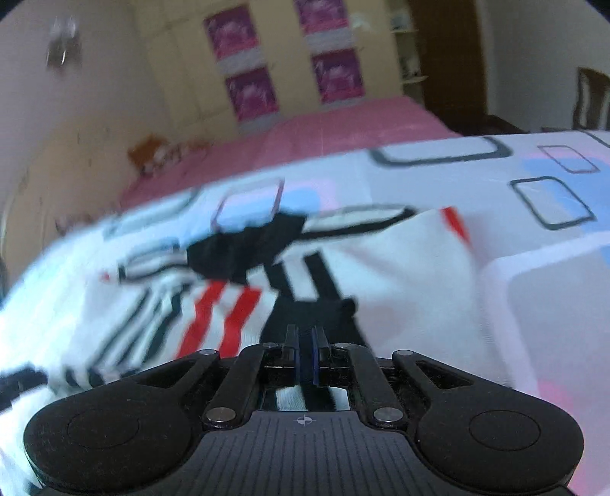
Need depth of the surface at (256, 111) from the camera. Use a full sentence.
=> In this image, the depth of the surface at (256, 111) is roughly 230.7 centimetres.
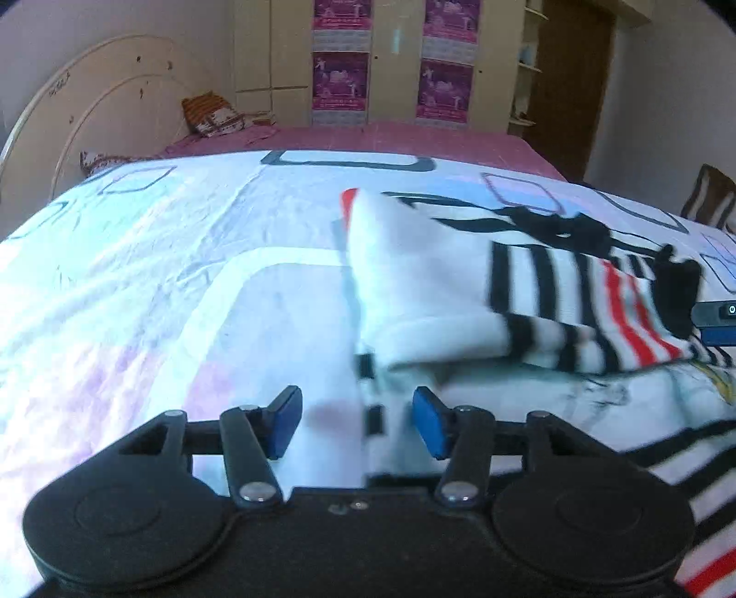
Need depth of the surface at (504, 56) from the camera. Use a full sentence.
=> In this image, the depth of the surface at (504, 56) is roughly 185.9 centimetres.
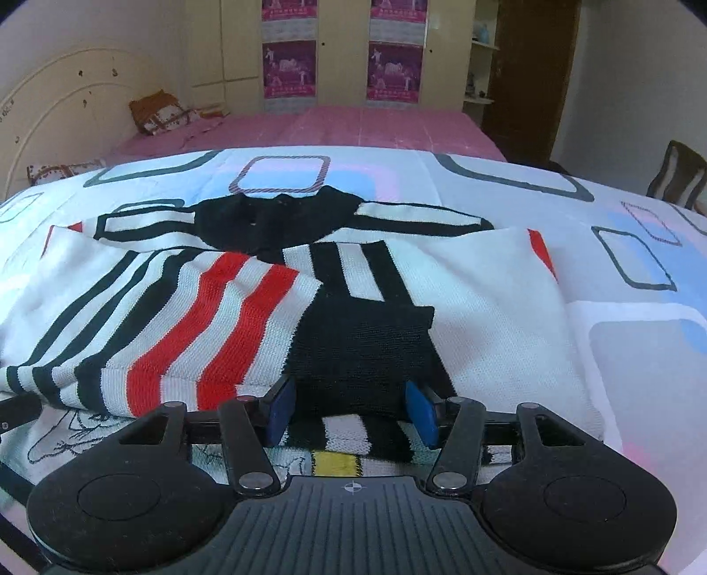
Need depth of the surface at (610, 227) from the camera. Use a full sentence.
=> In this image, the depth of the surface at (610, 227) is roughly 32.6 centimetres.
